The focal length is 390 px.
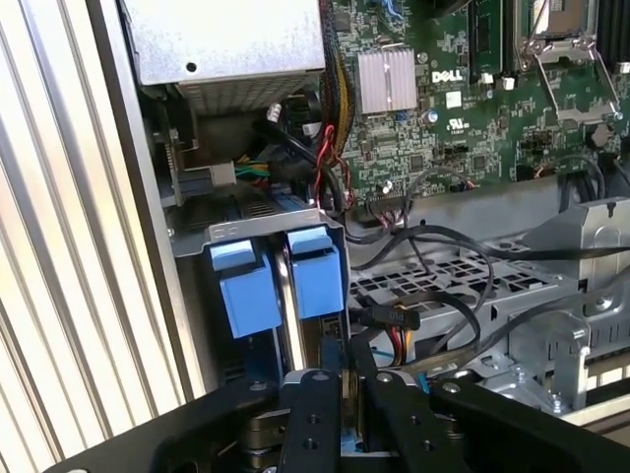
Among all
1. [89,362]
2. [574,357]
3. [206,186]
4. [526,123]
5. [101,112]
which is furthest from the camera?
[526,123]

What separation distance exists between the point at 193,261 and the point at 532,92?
31.6 cm

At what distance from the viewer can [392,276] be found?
1.078ft

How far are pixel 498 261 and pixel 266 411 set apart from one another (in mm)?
273

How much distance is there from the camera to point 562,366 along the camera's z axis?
223 mm

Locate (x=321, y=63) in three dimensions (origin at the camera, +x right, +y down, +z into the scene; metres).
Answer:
(0.002, -0.063, 0.137)

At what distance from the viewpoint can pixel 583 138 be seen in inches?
13.75

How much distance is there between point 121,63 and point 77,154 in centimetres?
18.9

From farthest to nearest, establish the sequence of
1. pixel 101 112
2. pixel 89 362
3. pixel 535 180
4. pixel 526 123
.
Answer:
pixel 535 180
pixel 526 123
pixel 89 362
pixel 101 112

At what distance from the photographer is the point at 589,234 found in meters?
0.27

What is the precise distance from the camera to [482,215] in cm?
35.4

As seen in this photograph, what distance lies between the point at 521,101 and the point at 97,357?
406 mm

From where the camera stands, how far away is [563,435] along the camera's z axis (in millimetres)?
87

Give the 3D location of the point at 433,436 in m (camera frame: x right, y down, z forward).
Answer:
(0.025, 0.042, 0.083)

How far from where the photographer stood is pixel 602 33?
12.66 inches

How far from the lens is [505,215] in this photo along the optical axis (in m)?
0.36

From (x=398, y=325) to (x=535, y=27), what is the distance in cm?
28.4

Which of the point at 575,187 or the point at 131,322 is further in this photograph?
the point at 575,187

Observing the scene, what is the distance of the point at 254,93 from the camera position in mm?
175

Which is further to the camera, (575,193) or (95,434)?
(575,193)

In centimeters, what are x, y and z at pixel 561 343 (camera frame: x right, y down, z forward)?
(14.2, 5.9, 22.2)

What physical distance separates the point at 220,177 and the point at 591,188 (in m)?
0.36

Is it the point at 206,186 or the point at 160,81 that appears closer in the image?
the point at 160,81
